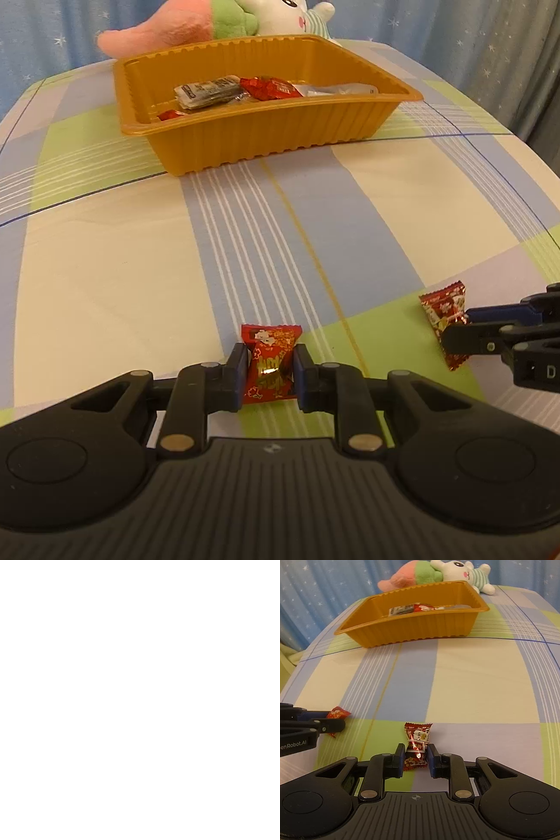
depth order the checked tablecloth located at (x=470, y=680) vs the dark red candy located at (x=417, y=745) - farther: the checked tablecloth
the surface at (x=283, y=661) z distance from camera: 878 mm
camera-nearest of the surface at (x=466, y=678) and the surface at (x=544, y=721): the surface at (x=544, y=721)
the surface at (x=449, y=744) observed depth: 172 mm
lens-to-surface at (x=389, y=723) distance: 204 mm
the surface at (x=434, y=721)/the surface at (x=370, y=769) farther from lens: the surface at (x=434, y=721)
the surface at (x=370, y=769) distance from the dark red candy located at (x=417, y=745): 73 mm
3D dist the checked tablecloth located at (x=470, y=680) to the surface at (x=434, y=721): 79 mm
